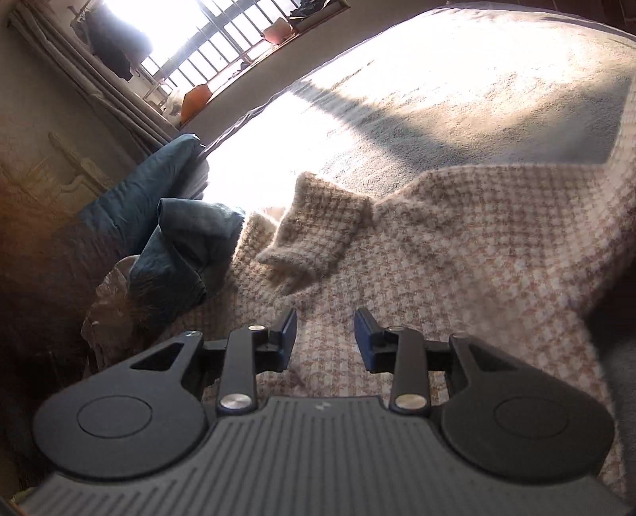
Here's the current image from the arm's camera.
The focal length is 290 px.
Query: Who's closer to the camera, the spot at pixel (133, 225) or the spot at pixel (189, 234)?
Result: It looks like the spot at pixel (189, 234) is nearer.
Query: From this vantage point, how far off is the spot at pixel (74, 190)? Give it in mm.
Result: About 1176 millimeters from the camera.
Query: I'm wondering how far the spot at pixel (189, 93) is from the spot at pixel (523, 223). Give it in mm.
Result: Estimated: 2253 millimeters.
Query: Seen from the camera, which is farther off, the spot at pixel (515, 343) or the spot at pixel (142, 159)?
Result: Looks like the spot at pixel (142, 159).
Query: Out of the spot at pixel (189, 93) and the spot at pixel (523, 223), which one is the farther away?
Result: The spot at pixel (189, 93) is the farther one.
Query: What's the straight distance from the spot at pixel (515, 343) over to the spot at pixel (133, 225)? Give it in mm.
Result: Close to 1026 millimeters.
